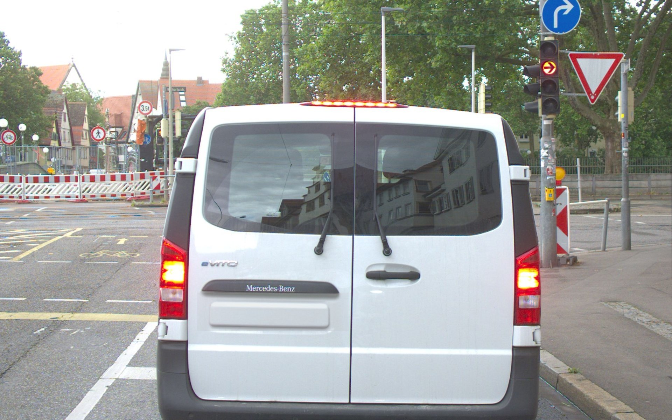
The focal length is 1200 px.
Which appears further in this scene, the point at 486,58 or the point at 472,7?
the point at 486,58

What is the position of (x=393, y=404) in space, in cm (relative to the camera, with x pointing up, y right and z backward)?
(-89, 27, -545)

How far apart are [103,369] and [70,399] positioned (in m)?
1.19

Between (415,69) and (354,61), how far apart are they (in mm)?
2824

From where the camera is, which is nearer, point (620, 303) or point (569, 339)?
point (569, 339)

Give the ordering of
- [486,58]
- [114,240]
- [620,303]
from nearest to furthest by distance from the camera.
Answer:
1. [620,303]
2. [114,240]
3. [486,58]

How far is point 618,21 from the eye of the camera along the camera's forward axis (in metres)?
49.1

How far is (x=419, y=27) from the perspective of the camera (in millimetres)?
42244

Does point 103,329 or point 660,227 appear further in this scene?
point 660,227

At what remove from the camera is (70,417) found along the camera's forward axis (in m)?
7.52

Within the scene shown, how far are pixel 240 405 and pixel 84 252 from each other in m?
14.7

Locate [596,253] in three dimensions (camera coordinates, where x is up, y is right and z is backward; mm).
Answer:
(-835, 4647, -21218)

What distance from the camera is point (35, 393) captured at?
8328 mm

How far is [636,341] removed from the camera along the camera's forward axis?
1048cm

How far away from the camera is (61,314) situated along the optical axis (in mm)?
12232

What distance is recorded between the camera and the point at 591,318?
12037 millimetres

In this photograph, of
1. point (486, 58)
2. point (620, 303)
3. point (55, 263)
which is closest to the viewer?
point (620, 303)

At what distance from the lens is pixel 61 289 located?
14529 millimetres

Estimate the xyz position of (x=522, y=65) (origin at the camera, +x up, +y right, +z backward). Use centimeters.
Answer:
(569, 768, -4886)

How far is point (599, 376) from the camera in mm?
8774

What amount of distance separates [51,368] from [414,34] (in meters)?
36.4

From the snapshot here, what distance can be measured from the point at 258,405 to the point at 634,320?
24.6 feet

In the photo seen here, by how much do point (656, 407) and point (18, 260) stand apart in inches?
488
